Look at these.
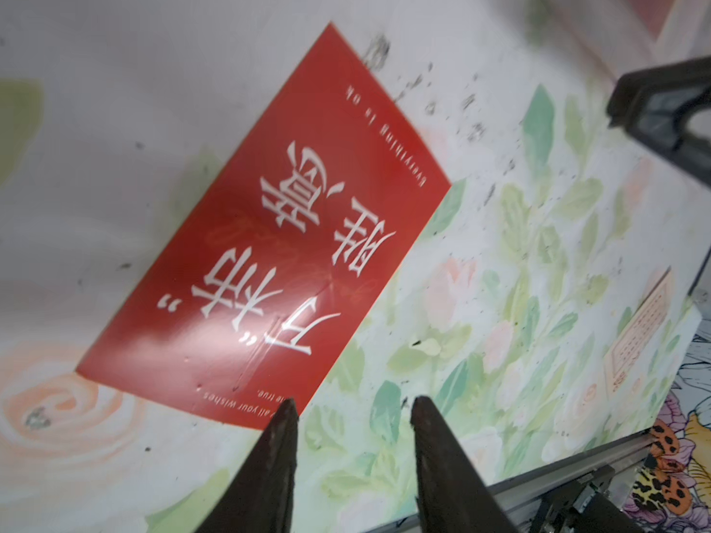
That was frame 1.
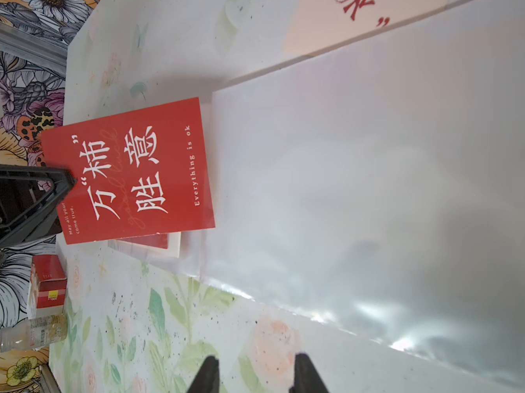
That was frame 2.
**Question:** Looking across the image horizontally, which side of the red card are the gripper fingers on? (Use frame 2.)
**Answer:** right

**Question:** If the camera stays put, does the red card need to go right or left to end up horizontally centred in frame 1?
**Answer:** right

